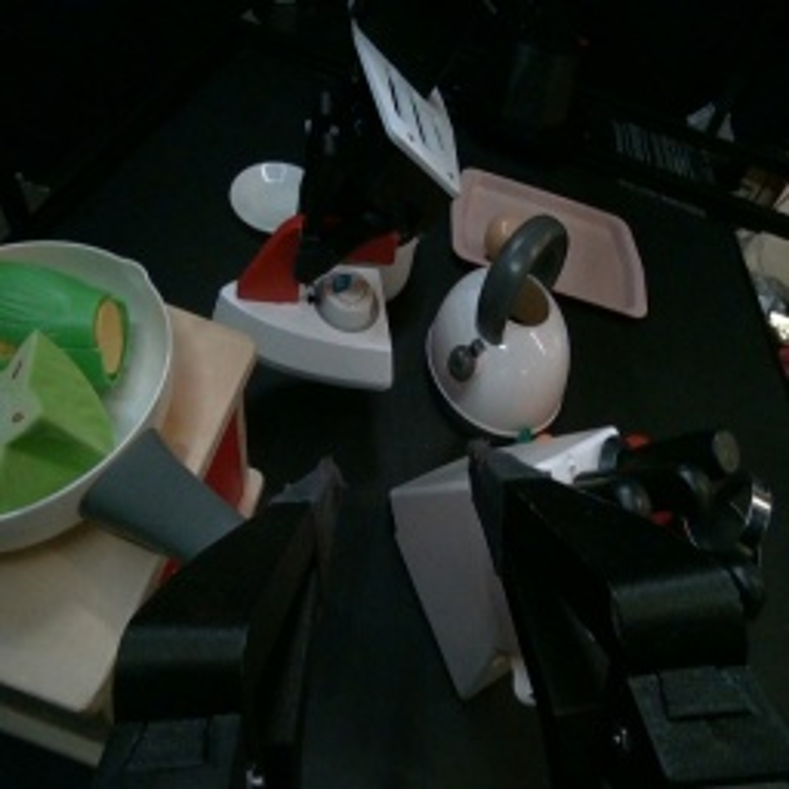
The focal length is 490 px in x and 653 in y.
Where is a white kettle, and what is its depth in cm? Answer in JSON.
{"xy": [497, 343], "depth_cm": 35.9}
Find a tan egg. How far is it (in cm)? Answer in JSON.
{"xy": [503, 223], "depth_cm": 51.4}
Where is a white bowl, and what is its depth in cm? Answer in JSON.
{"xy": [137, 386], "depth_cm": 23.3}
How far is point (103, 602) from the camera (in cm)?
19.2
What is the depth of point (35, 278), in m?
0.220
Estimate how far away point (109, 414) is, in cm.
22.5
